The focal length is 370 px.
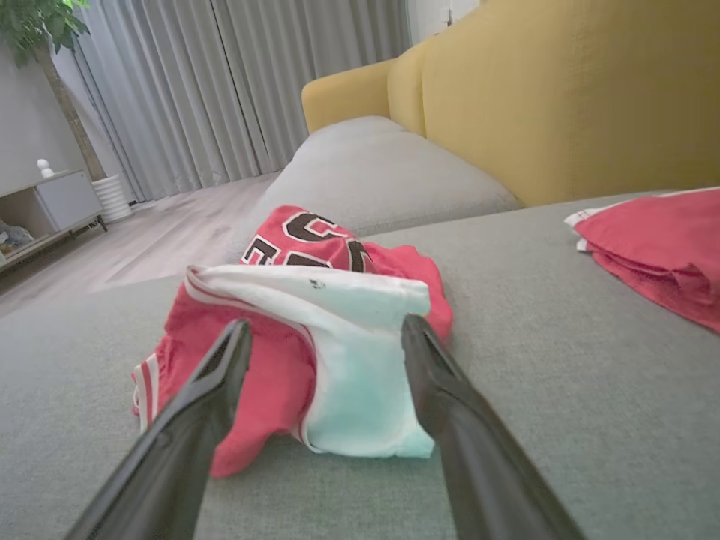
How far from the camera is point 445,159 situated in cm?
92.4

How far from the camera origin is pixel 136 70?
11.028ft

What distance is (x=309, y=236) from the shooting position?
0.25m

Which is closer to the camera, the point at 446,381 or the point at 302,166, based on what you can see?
the point at 446,381

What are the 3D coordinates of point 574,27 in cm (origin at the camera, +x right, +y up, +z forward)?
(28.7, 32.5, 54.1)

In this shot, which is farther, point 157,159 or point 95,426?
point 157,159

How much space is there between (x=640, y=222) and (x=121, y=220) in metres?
3.72

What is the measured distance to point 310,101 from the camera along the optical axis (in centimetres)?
279.8

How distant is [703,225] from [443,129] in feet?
3.62

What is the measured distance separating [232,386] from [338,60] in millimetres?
3889

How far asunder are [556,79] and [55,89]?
361.5 centimetres

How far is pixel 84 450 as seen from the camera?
0.22m

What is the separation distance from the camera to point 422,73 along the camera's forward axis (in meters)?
1.55

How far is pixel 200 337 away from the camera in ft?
0.67

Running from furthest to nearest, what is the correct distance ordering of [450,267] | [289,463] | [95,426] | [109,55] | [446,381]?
[109,55] → [450,267] → [95,426] → [289,463] → [446,381]

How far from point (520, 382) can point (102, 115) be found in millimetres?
4465

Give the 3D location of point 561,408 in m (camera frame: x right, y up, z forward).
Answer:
(0.106, -0.073, 0.200)

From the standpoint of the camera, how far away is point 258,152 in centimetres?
372.6

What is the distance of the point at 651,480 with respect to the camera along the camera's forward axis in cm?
16.3

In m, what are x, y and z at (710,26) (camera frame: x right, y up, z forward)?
(0.445, 0.309, 0.509)

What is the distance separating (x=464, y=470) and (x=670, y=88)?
2.200ft

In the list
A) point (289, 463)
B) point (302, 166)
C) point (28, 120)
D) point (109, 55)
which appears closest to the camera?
point (289, 463)

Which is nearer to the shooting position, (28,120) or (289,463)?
(289,463)
